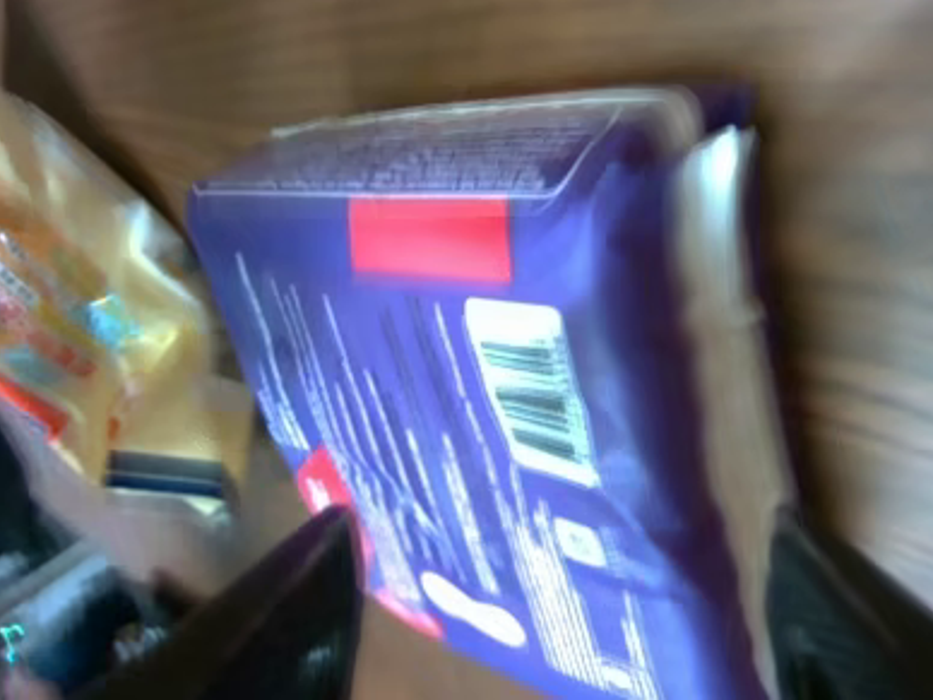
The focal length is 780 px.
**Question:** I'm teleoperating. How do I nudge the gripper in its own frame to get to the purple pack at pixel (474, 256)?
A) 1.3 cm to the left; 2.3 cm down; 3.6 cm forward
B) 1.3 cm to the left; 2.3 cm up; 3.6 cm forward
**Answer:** B

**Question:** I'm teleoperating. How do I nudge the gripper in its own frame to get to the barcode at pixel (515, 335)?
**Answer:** 0.7 cm to the left; 1.2 cm up; 3.2 cm forward

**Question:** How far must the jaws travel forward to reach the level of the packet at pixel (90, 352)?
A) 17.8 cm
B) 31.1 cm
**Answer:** A

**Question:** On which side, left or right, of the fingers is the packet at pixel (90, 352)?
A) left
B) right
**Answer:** A

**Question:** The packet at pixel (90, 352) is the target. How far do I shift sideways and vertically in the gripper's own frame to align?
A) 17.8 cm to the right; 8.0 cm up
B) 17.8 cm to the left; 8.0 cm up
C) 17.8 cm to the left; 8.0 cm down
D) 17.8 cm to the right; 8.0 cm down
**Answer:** C

